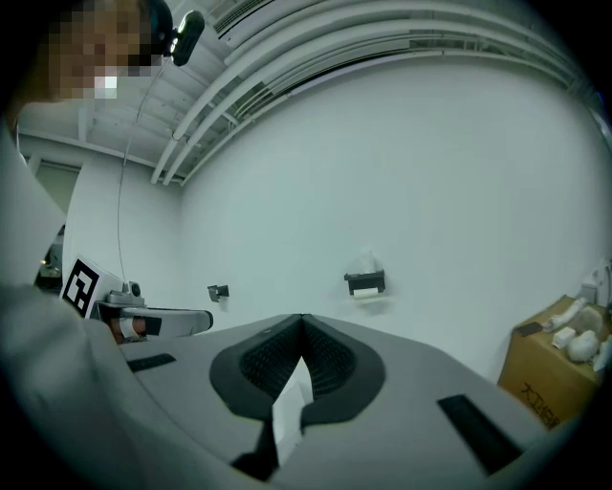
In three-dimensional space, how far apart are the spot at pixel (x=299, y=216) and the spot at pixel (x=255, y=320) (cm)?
approx 79.3cm
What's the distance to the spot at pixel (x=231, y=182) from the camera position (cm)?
Estimated at 119.6cm.
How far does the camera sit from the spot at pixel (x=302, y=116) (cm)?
89.9cm or so.
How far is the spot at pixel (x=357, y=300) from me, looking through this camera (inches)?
It's roughly 26.0in from the lens.
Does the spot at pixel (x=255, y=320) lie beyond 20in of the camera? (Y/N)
Y
